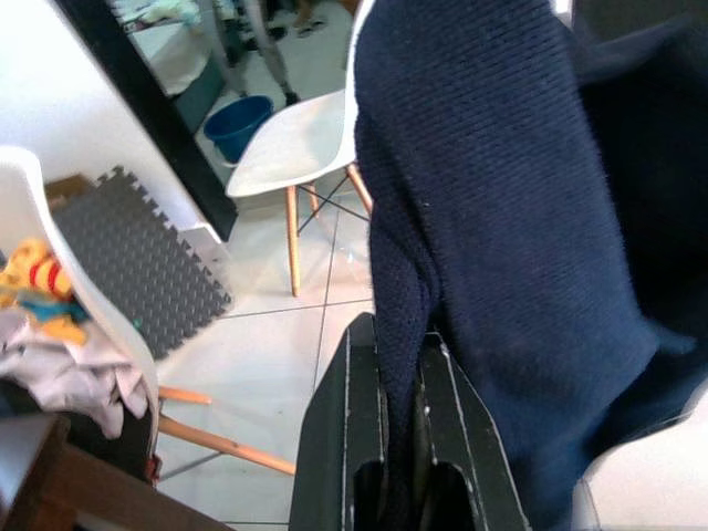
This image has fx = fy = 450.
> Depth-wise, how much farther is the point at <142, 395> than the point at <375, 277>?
The depth of the point at <142, 395> minus the depth of the point at <375, 277> comes out to 60.5 centimetres.
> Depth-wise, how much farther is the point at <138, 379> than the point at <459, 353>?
The depth of the point at <138, 379> minus the depth of the point at <459, 353> comes out to 60.0 centimetres.
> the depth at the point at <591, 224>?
Along the camera's viewing axis, the point at <591, 224> is 8.3 centimetres out.
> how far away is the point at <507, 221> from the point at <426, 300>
The real-world distance between the point at <426, 300> and the point at <507, 221> is approximately 2.0 centimetres.
